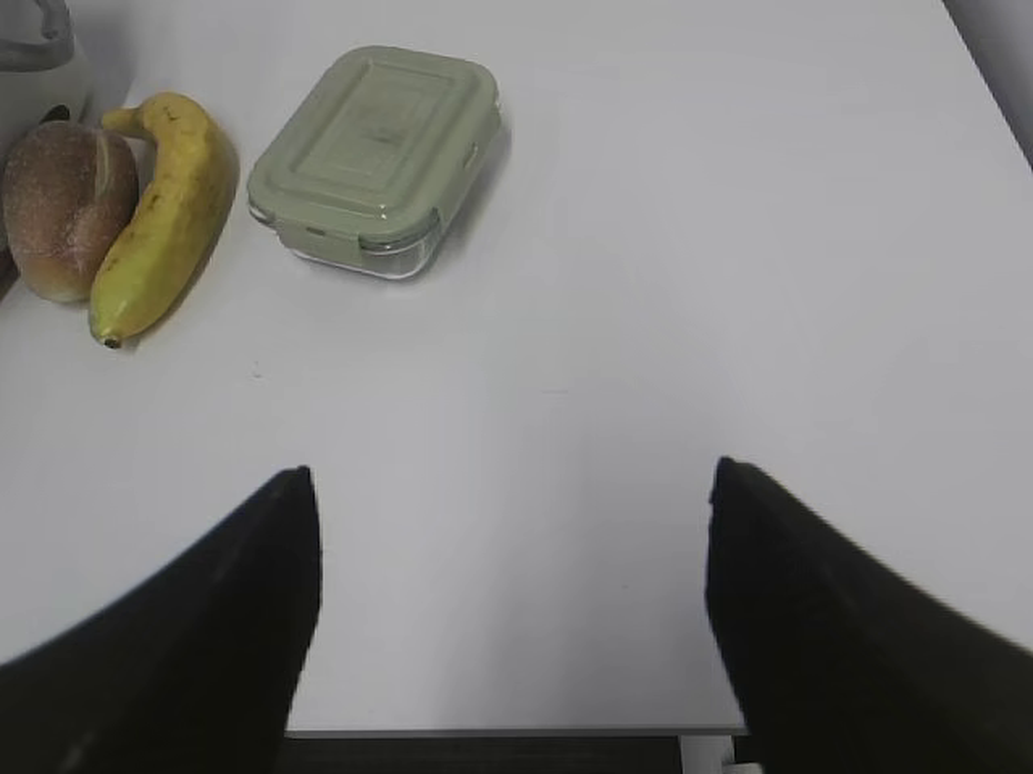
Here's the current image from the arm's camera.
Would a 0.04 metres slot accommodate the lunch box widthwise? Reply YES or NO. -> NO
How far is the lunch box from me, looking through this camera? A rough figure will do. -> 0.40 metres
